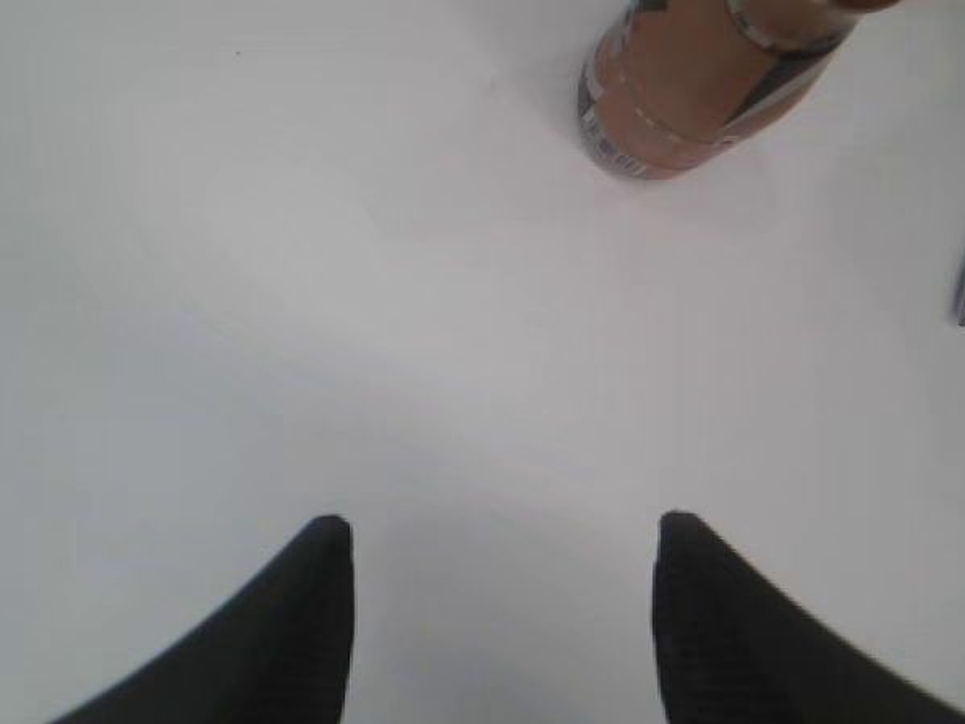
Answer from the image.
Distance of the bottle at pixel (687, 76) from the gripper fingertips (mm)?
154mm
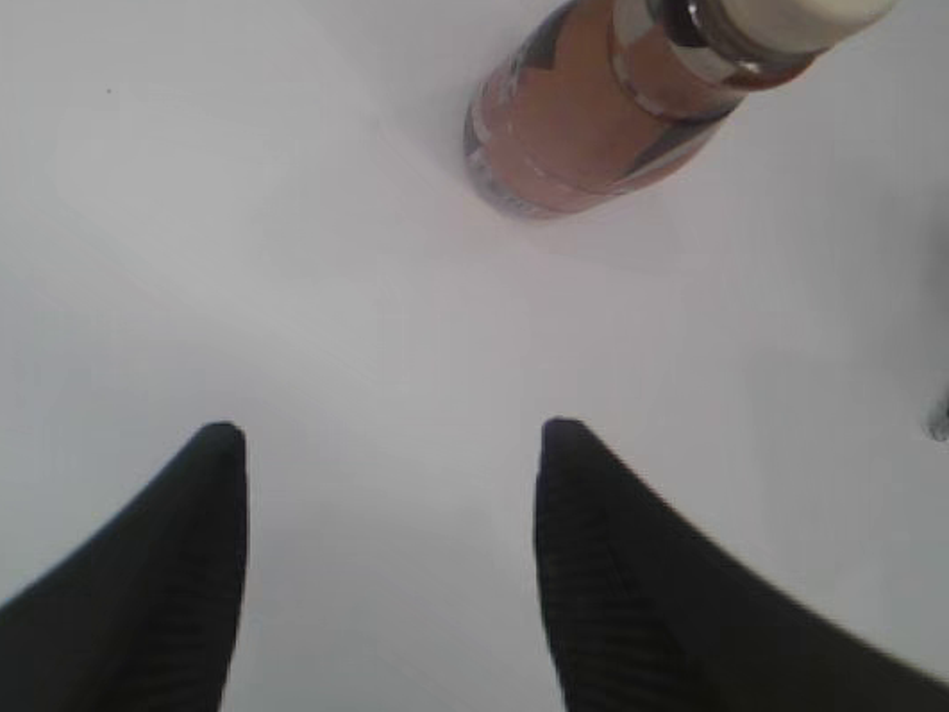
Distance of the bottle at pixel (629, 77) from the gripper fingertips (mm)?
125mm
